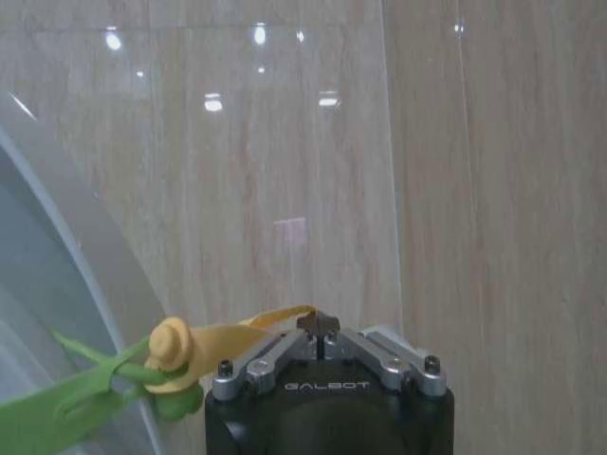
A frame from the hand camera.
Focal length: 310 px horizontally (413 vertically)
Along the viewing direction, how far away is the spot at pixel (326,158)?
Options: 22.7 cm | 108.5 cm | 64.4 cm | 38.3 cm
Answer:
64.4 cm
For this image, determine the depth of the spot at pixel (205,183).
Options: 40.4 cm | 26.4 cm | 94.9 cm | 61.9 cm
Answer:
61.9 cm
Which of the spot at pixel (407,261) and the spot at pixel (450,108) is at the front, depth-wise?
Options: the spot at pixel (450,108) | the spot at pixel (407,261)
Answer:
the spot at pixel (450,108)
